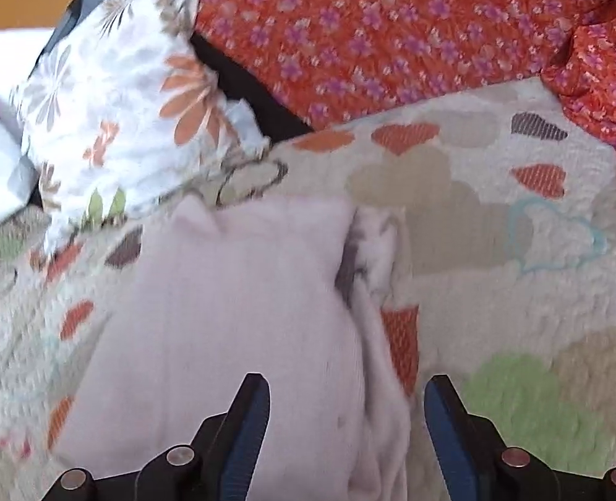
viewer distance to the surface at (554, 453) (meters) = 0.141
the surface at (440, 432) depth value (meters) = 0.090
the surface at (399, 256) observed depth (meters) = 0.300
